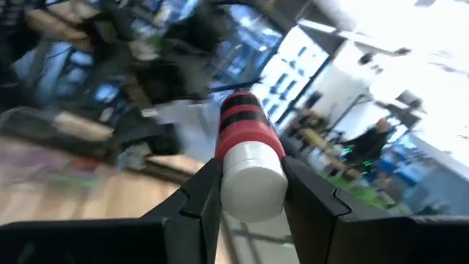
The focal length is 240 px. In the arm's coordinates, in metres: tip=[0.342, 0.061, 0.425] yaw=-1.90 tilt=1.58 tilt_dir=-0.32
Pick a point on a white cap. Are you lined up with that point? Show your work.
White cap: pixel (245, 150)
Where the gripper would land, going straight down: (256, 171)
Gap right in the picture ≈ -0.012 m
Gap up in the picture ≈ -0.008 m, after correcting for the viewing angle (in raw pixels, the point is above the landing spot)
Picture right, in the arm's axes = (cos(yaw), sin(yaw)) = (cos(-1.90), sin(-1.90)) = (-0.323, -0.946)
Picture up, in the arm's axes = (-sin(yaw), cos(yaw)) = (0.946, -0.323)
Move = gap right * picture right + gap up * picture up = -0.012 * (-0.323, -0.946) + (-0.008) * (0.946, -0.323) = (-0.004, 0.014) m
Target = tip + move = (0.342, 0.061) + (-0.004, 0.014) = (0.338, 0.075) m
Length of the move = sqrt((-0.004)^2 + 0.014^2) = 0.015 m
Lined up (within 0.02 m)? 0.015 < 0.02, so yes
